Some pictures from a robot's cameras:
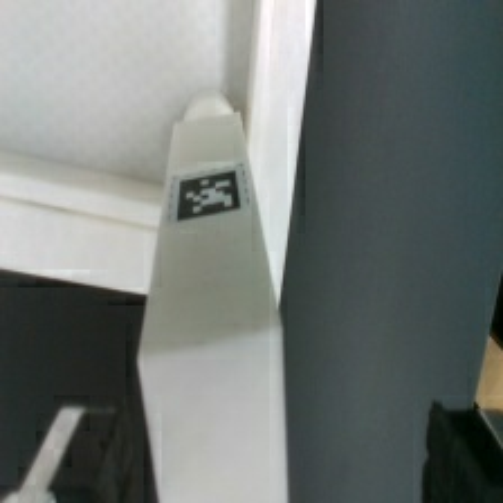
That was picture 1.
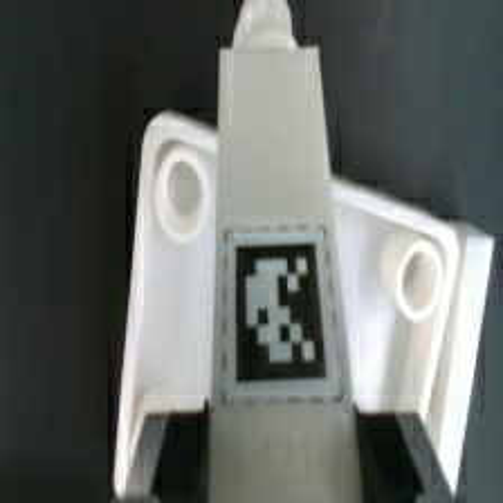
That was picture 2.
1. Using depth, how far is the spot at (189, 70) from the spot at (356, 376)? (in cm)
18.0 cm
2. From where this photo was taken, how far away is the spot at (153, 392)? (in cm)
Looks like 26.0 cm.
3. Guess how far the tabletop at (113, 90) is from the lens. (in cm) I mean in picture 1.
About 19.3 cm.
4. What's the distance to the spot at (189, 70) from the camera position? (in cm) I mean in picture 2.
Its depth is about 23.3 cm.
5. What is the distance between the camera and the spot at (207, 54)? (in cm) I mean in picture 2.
The camera is 23.3 cm from the spot at (207, 54).
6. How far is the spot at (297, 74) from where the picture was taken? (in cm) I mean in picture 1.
Its depth is about 18.2 cm.
